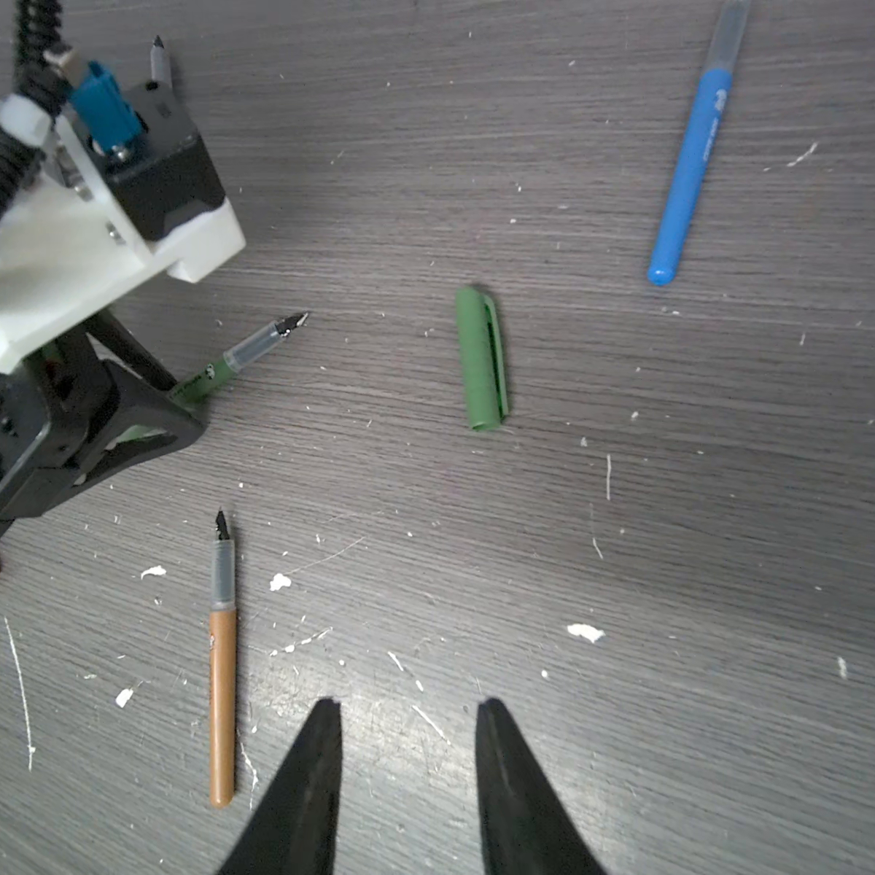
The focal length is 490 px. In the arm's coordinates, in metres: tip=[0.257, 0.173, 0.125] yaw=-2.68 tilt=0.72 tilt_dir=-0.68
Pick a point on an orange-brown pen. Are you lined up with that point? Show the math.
Orange-brown pen: at (221, 563)
Spot straight below the gripper: (502, 623)
Error right in the image ≈ -0.131 m
Error up in the image ≈ 0.022 m
Image right, in the arm's axes = (cos(yaw), sin(yaw)) = (cos(-2.68), sin(-2.68)) = (-0.895, -0.445)
Image up, in the arm's axes = (-sin(yaw), cos(yaw)) = (0.445, -0.895)
Move = error right × image right + error up × image up = -0.131 × (-0.895, -0.445) + 0.022 × (0.445, -0.895) = (0.127, 0.039) m
New position = tip + move = (0.257, 0.173) + (0.127, 0.039) = (0.384, 0.212) m
Length of the move = √(0.127² + 0.039²) = 0.133 m
Lined up (within 0.02 m)? 0.133 ≥ 0.02, so no
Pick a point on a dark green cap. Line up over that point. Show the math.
Dark green cap: at (478, 329)
Spot straight below the gripper: (502, 623)
Error right in the image ≈ -0.004 m
Error up in the image ≈ 0.114 m
Image right, in the arm's axes = (cos(yaw), sin(yaw)) = (cos(-2.68), sin(-2.68)) = (-0.895, -0.445)
Image up, in the arm's axes = (-sin(yaw), cos(yaw)) = (0.445, -0.895)
Move = error right × image right + error up × image up = -0.004 × (-0.895, -0.445) + 0.114 × (0.445, -0.895) = (0.054, -0.100) m
New position = tip + move = (0.257, 0.173) + (0.054, -0.100) = (0.311, 0.073) m
Length of the move = √(0.054² + (-0.100)²) = 0.114 m
Lined up before the move (within 0.02 m)? 0.114 ≥ 0.02, so no
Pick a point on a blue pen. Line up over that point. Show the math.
Blue pen: at (717, 77)
Spot straight below the gripper: (502, 623)
Error right in the image ≈ 0.093 m
Error up in the image ≈ 0.198 m
Image right, in the arm's axes = (cos(yaw), sin(yaw)) = (cos(-2.68), sin(-2.68)) = (-0.895, -0.445)
Image up, in the arm's axes = (-sin(yaw), cos(yaw)) = (0.445, -0.895)
Move = error right × image right + error up × image up = 0.093 × (-0.895, -0.445) + 0.198 × (0.445, -0.895) = (0.005, -0.219) m
New position = tip + move = (0.257, 0.173) + (0.005, -0.219) = (0.262, -0.046) m
Length of the move = √(0.005² + (-0.219)²) = 0.219 m
Lined up before the move (within 0.02 m)? 0.219 ≥ 0.02, so no
